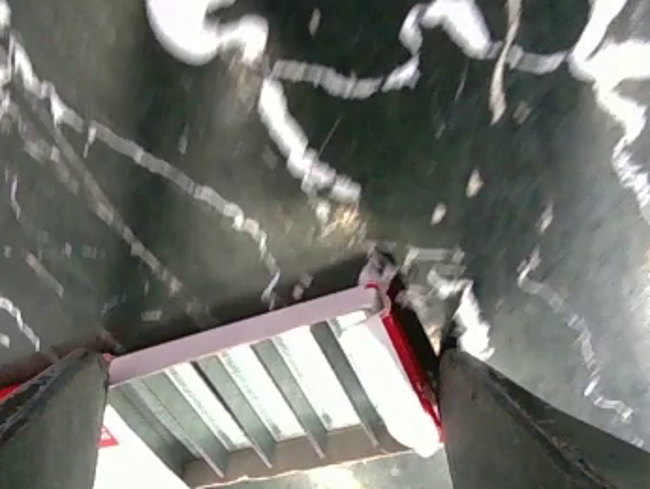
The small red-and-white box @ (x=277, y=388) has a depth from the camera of 15.5 cm.
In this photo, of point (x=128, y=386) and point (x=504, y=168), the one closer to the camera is point (x=504, y=168).
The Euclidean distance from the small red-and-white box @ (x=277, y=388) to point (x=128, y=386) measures 3.4 cm.
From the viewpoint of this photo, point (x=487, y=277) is 13.8 cm away.
